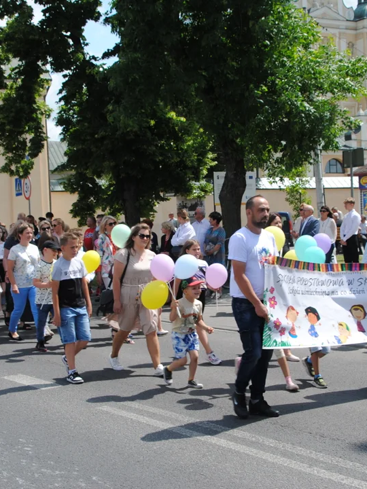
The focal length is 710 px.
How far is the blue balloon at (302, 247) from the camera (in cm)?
860.2
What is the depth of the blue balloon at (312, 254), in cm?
829.7
